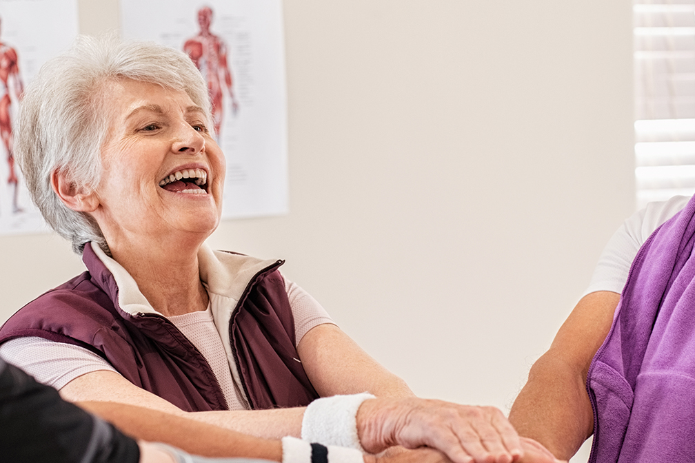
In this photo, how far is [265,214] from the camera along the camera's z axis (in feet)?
10.3

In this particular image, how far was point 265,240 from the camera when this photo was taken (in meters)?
3.13

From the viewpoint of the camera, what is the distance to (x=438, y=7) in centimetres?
321

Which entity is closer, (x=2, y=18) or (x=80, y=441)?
(x=80, y=441)

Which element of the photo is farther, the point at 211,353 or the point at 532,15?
the point at 532,15

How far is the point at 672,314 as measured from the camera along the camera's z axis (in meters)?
1.87

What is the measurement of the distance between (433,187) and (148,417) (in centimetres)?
179

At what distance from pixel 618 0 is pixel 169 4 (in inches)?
45.4

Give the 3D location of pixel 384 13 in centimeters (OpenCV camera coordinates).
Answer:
(9, -53, 318)

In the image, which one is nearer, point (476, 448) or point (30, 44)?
point (476, 448)

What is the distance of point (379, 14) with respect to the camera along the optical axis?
3181mm

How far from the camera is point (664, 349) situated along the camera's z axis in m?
1.85

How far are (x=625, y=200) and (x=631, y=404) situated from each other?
1.54 meters

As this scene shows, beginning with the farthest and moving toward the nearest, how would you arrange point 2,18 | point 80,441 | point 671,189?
1. point 671,189
2. point 2,18
3. point 80,441

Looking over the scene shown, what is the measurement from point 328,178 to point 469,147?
365 mm

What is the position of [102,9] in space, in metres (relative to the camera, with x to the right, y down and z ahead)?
(-0.56, -0.51, 2.99)

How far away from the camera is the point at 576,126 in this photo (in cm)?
331

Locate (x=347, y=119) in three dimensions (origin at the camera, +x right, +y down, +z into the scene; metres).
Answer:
(0.00, -0.27, 3.18)

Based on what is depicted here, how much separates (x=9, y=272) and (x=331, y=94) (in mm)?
862

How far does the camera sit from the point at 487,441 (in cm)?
166

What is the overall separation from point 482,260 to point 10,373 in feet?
7.49

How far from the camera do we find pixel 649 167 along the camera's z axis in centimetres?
346

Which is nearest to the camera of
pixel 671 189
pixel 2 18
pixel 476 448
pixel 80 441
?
pixel 80 441
